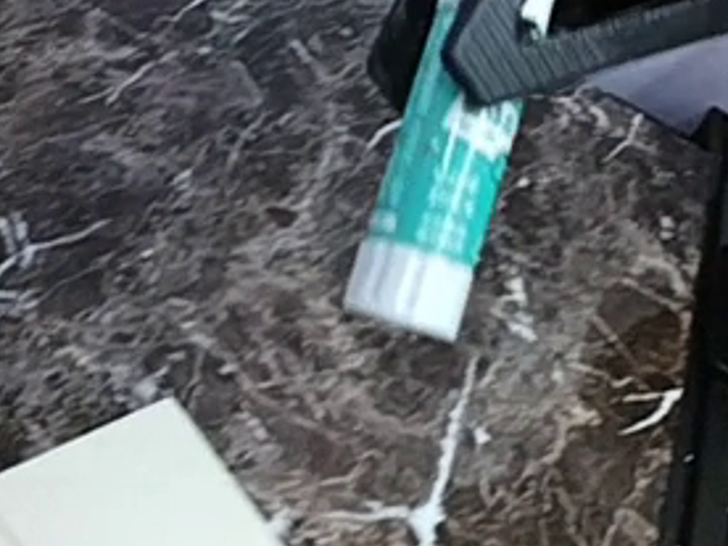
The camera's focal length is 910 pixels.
the spot at (607, 283) camera depth (cm): 53
depth to the spot at (11, 515) (cm): 32
the spot at (46, 373) camera distance (cm): 37
straight-line distance the spot at (679, 175) to the spot at (11, 515) (cm): 51
depth of the spot at (679, 175) (cm): 63
the spot at (681, 399) camera distance (cm): 48
